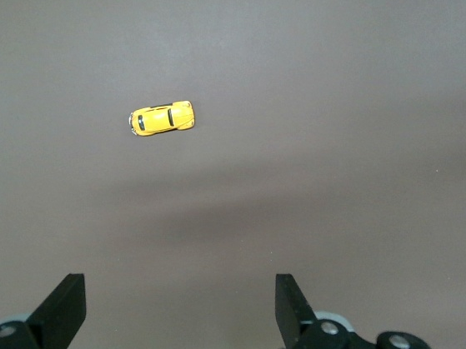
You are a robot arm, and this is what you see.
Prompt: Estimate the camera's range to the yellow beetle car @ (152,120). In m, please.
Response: 0.538

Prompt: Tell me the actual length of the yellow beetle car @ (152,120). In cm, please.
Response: 11.1

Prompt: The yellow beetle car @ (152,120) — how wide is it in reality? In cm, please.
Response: 4.5

